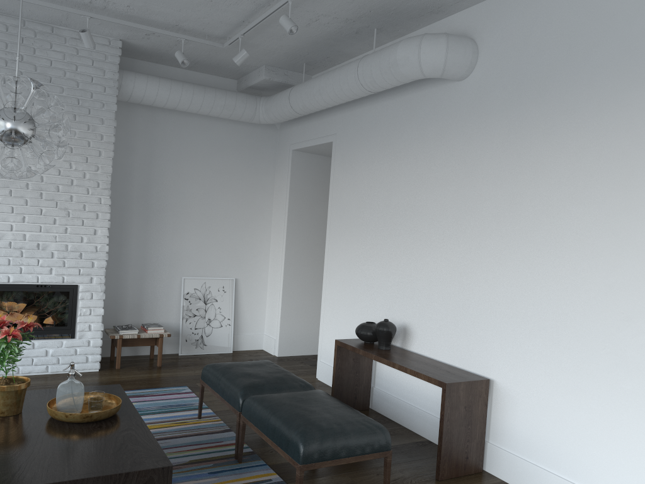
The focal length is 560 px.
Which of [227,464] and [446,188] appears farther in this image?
[446,188]

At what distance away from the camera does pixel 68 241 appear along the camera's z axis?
524 cm

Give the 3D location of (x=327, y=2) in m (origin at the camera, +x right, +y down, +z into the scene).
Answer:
(0.04, -1.79, 4.19)

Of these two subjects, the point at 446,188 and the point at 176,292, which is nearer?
the point at 446,188

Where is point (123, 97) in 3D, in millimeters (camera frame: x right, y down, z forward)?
(-1996, -1446, 5611)

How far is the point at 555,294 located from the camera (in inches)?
131

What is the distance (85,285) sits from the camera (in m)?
5.35

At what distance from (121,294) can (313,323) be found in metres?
2.25

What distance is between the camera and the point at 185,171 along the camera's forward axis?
6.35 metres

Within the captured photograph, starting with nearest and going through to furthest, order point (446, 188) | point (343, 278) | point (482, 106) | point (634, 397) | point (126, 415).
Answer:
point (634, 397), point (126, 415), point (482, 106), point (446, 188), point (343, 278)

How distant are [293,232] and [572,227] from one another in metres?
3.82

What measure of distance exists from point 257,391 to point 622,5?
3.14m

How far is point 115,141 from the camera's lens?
5.97 m

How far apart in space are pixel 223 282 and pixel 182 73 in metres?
2.43

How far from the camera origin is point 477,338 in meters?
3.86

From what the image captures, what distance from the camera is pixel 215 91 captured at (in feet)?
19.7

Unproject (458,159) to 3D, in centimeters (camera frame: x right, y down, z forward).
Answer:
(100, -60, 411)

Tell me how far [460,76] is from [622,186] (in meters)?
1.52

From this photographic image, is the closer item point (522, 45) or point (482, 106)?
point (522, 45)

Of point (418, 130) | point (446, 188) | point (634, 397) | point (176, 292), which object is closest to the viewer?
point (634, 397)

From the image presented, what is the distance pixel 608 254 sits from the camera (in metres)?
3.05

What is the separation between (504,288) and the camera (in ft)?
12.0

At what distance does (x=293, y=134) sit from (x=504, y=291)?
3598 millimetres
